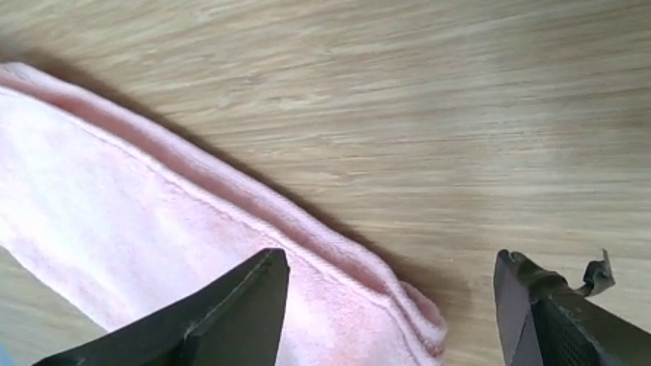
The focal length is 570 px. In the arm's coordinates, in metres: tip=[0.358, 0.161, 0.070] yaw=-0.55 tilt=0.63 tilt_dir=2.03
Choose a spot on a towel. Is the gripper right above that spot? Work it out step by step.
Towel: at (120, 215)
Spot straight below the gripper: (484, 168)
Error right in the picture: about -0.200 m
Error up in the picture: about -0.080 m
Picture right, in the arm's axes = (cos(yaw), sin(yaw)) = (cos(-0.55), sin(-0.55)) = (0.853, -0.523)
Picture up, in the arm's axes = (-sin(yaw), cos(yaw)) = (0.523, 0.853)
Move = error right * picture right + error up * picture up = -0.200 * (0.853, -0.523) + (-0.080) * (0.523, 0.853) = (-0.212, 0.036) m
Target = tip + move = (0.358, 0.161) + (-0.212, 0.036) = (0.146, 0.197) m
Length of the move = sqrt((-0.212)^2 + 0.036^2) = 0.215 m
Lined up (within 0.02 m)? 0.215 >= 0.02, so no
